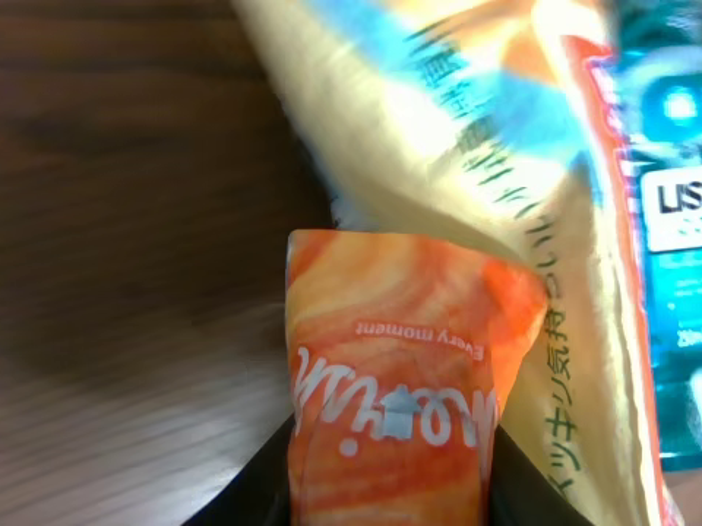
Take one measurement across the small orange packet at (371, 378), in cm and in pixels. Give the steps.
Actual span ≈ 3.9 cm
Opposite edges: (291, 378), (515, 378)
Span in pixels = 515 − 291 = 224 px
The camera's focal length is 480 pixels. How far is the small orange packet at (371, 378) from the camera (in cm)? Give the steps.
Distance = focal length × actual span ÷ span in pixels = 480 × 3.9 ÷ 224 = 8.4 cm
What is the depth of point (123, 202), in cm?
12.4
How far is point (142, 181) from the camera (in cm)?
12.6
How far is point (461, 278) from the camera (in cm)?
8.3
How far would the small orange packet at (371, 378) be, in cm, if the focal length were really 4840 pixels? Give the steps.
Distance = focal length × actual span ÷ span in pixels = 4840 × 3.9 ÷ 224 = 84.3 cm
